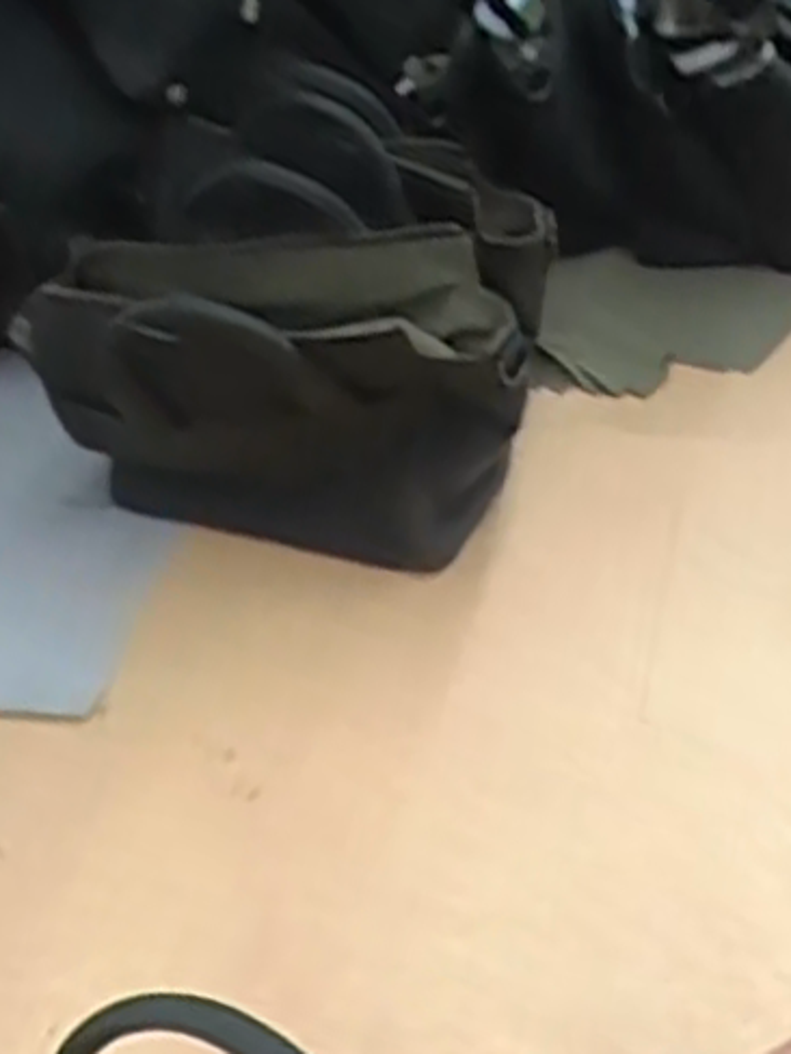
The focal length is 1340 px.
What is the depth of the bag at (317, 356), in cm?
76.9
